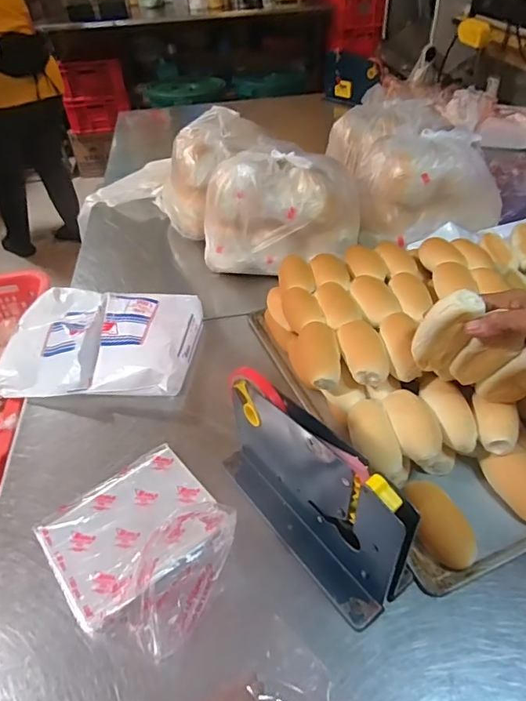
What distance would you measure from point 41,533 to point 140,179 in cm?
89.2

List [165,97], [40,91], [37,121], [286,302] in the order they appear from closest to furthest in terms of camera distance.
[286,302], [40,91], [37,121], [165,97]

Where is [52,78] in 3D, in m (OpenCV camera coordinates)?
(-0.789, -1.021, 1.784)

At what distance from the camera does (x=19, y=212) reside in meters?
2.122

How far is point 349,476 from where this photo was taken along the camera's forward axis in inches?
14.20

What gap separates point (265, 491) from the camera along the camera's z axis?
503 mm

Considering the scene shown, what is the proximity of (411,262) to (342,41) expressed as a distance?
235.9 centimetres

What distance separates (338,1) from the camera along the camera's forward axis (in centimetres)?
231.9

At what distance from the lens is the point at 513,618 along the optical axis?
0.406 meters

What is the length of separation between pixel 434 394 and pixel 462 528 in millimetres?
142

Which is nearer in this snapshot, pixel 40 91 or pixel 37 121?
pixel 40 91

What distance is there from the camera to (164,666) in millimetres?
390

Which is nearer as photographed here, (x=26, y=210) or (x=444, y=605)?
(x=444, y=605)

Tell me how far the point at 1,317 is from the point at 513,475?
0.866m

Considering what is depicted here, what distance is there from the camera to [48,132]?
6.649 feet

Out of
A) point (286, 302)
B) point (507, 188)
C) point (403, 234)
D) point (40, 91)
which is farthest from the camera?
point (40, 91)

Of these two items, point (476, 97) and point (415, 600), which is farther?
point (476, 97)

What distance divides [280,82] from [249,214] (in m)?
2.046

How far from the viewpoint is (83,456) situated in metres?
0.560

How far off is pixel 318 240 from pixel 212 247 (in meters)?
0.173

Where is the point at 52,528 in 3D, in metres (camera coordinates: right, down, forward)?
(-0.210, 0.177, 0.478)

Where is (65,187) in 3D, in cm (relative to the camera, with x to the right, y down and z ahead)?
(-90.9, -75.0, 219.6)

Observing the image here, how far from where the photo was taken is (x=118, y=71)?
2436mm
